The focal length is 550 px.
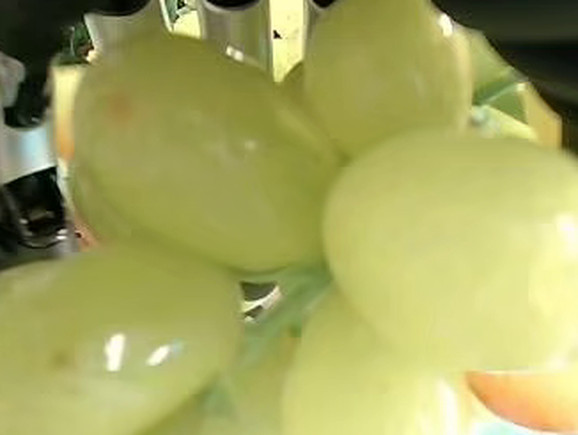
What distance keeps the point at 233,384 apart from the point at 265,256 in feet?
0.058

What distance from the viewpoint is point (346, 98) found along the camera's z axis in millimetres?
77

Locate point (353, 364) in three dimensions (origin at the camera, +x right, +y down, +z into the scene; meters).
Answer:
(0.008, 0.018, 0.067)

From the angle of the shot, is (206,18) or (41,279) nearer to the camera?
(41,279)

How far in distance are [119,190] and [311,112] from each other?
0.027 meters

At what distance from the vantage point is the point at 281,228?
7.2 cm

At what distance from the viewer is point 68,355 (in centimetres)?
6.0

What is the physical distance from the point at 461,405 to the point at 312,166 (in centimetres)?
3.6

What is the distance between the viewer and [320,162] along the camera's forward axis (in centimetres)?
7.4

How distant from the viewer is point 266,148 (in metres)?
0.071

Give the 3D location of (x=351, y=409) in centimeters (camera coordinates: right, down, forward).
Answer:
(0.8, 2.3, 6.5)

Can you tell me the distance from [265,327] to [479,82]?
0.302ft

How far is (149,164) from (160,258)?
0.46 inches

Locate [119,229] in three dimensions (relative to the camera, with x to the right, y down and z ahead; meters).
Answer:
(-0.022, 0.002, 0.075)

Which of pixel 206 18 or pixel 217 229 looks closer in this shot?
pixel 217 229

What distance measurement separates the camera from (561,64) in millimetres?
61

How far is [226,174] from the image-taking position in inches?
2.75

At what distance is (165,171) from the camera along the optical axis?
0.231 ft

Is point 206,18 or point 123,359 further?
point 206,18

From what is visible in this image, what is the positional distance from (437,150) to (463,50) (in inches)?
0.86

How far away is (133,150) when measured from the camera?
0.071m
